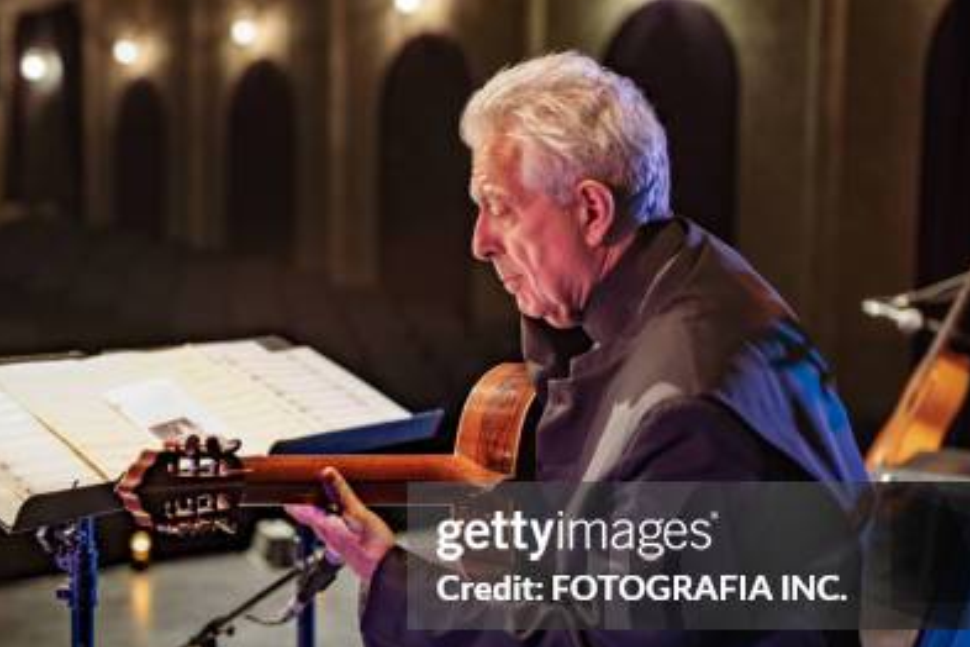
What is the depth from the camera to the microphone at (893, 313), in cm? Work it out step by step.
Opposite edges: (864, 299), (925, 328)
Real span parallel to the image plane ~ 20.4 cm
Span in the image = sqrt((925 - 864)**2 + (328 - 299)**2) = 68 px
Focal length ~ 1520 px
Depth = focal length * real span / span in the image = 1520 * 20.4 / 68 = 456.0 cm
